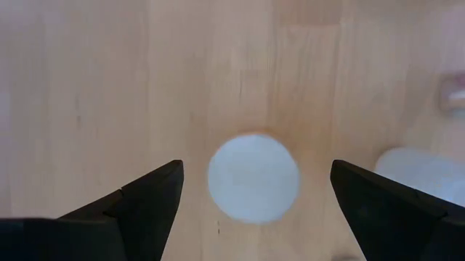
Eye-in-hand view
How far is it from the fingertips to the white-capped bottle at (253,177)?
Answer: 0.007 metres
